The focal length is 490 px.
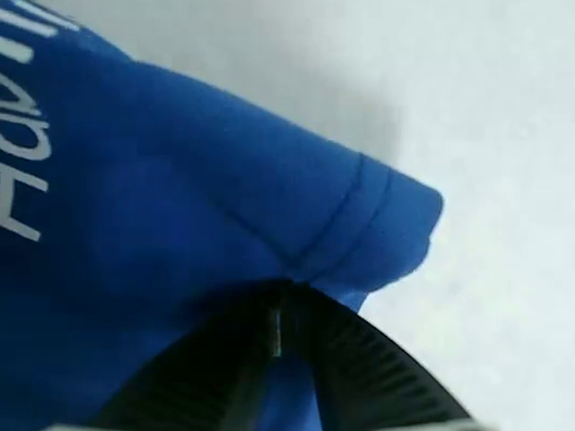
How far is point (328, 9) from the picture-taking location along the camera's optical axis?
105 mm

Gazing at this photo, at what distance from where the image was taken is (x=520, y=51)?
0.104m

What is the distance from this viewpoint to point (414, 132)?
112 mm

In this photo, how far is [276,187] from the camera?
0.116m

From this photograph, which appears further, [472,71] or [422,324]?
[422,324]

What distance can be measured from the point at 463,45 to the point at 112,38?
0.248 feet

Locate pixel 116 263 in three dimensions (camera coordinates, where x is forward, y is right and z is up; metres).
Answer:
(0.124, -0.042, -0.012)

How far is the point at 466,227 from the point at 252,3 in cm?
7.2

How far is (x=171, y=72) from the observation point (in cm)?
11.0

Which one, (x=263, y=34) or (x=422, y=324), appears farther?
(x=422, y=324)

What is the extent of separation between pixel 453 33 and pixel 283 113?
0.134ft

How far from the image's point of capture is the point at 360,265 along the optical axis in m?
0.122

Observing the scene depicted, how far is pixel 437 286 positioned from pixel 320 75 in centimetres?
6.2

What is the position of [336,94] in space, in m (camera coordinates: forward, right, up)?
(0.111, 0.011, 0.027)

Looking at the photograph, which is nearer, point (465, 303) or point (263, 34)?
point (263, 34)

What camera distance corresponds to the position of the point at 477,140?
112mm

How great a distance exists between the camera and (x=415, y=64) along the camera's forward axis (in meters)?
0.107

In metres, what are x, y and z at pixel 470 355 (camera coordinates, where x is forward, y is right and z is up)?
(0.134, 0.051, -0.039)

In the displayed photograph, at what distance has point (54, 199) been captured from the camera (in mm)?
119
